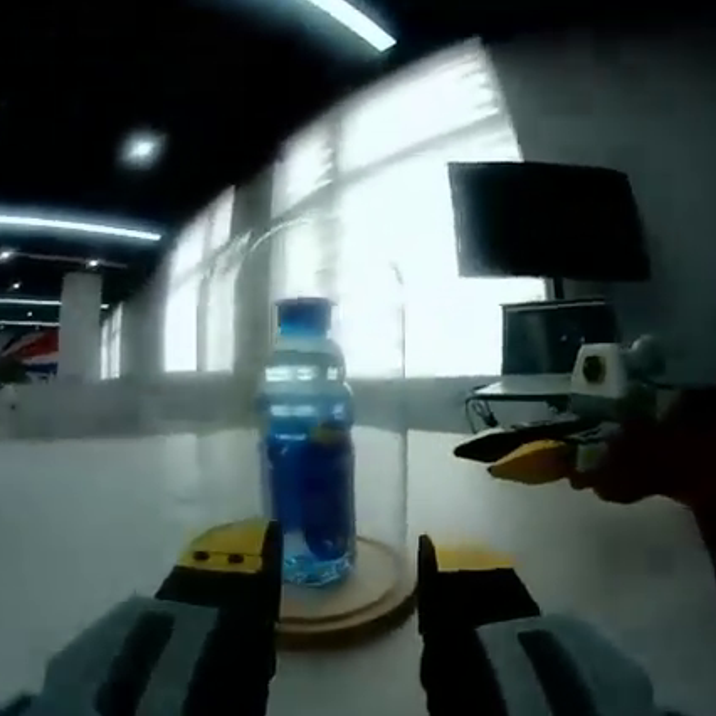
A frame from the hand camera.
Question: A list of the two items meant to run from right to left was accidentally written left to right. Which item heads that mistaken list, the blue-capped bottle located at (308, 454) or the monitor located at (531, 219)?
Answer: the blue-capped bottle

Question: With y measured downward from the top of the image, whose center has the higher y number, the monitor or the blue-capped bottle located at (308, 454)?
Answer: the blue-capped bottle

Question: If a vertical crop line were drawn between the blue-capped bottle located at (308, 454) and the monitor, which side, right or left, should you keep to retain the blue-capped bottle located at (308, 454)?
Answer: left

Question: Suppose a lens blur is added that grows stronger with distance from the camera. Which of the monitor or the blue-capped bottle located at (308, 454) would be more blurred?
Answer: the monitor

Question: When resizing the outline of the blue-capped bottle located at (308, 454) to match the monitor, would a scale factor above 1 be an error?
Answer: no

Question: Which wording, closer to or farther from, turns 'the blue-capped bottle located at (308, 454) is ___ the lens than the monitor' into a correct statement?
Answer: closer to

